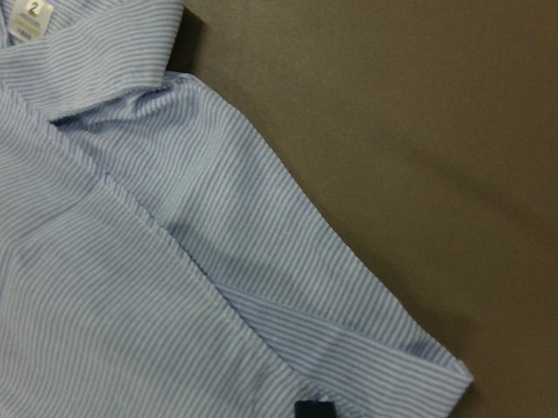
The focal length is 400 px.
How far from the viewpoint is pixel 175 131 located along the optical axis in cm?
18.7

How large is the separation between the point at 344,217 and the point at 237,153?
54 millimetres

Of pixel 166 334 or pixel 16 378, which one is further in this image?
pixel 16 378

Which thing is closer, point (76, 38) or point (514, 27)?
point (514, 27)

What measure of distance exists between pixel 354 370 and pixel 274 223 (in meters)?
0.068

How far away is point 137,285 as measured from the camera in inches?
6.57

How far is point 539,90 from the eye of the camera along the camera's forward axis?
159mm

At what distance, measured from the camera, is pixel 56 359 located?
17.0cm

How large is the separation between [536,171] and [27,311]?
0.213m

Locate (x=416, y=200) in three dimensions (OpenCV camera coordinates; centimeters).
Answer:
(5.6, -0.3, 16.5)

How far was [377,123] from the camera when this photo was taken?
0.172 m

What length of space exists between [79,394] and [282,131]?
0.143m

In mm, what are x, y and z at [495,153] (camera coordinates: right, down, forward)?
(86, -22, 161)

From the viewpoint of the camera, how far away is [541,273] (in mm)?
153

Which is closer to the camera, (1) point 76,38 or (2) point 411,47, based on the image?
(2) point 411,47

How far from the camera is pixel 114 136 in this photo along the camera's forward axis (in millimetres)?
194

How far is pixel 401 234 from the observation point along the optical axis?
165 mm

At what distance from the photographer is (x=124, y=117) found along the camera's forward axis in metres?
0.186

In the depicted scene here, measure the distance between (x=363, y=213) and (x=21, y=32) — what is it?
203mm

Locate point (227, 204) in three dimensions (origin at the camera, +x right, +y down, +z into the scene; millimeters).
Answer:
(-23, -2, 176)

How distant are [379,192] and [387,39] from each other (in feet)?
0.220
